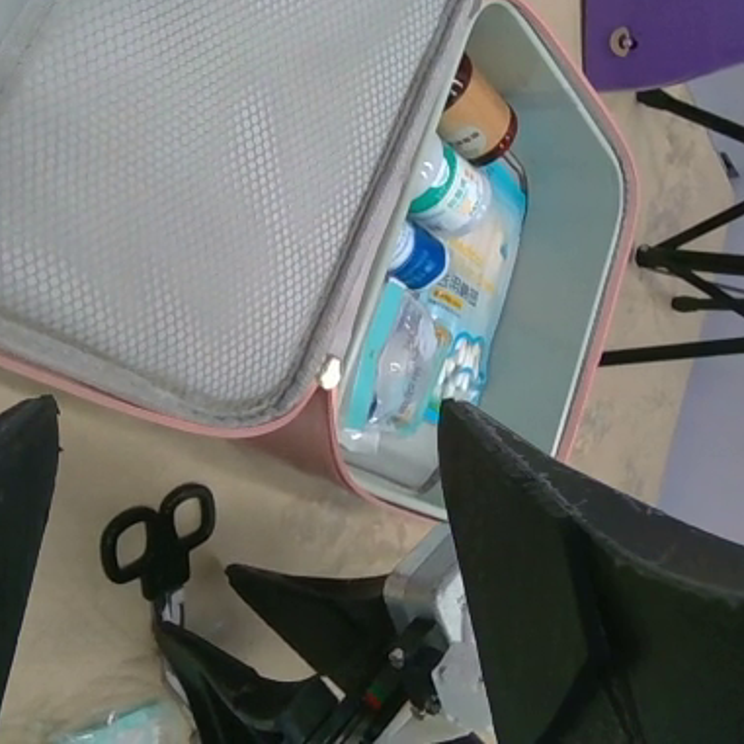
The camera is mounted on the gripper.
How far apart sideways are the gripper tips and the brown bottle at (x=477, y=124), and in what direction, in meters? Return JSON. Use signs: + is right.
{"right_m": 0.115}
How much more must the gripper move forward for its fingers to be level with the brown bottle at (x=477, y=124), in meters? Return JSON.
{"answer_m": 0.265}
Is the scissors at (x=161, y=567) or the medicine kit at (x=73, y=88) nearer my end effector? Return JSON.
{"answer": "medicine kit"}
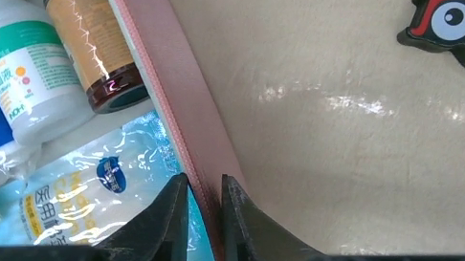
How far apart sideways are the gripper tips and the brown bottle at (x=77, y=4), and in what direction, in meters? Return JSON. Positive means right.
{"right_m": -0.061}
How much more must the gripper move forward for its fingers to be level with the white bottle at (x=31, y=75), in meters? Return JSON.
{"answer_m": 0.059}
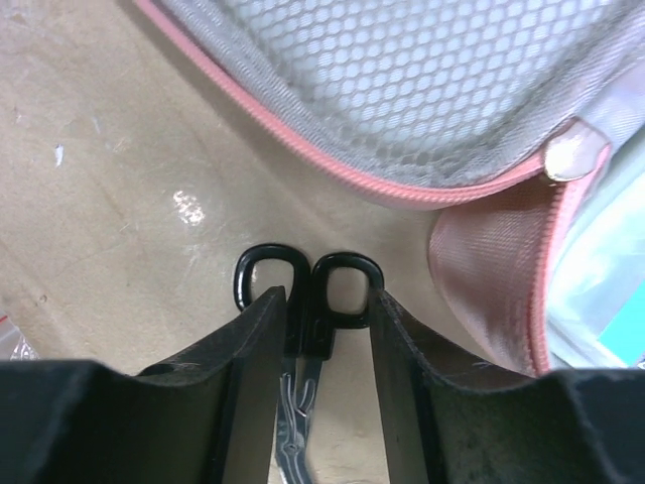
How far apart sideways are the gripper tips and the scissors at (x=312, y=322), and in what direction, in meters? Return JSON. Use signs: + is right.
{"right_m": -0.006}
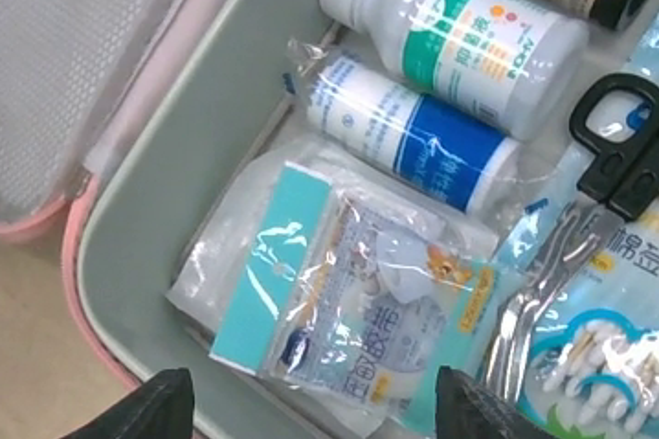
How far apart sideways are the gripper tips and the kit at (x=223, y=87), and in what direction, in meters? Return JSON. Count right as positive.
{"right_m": -0.034}
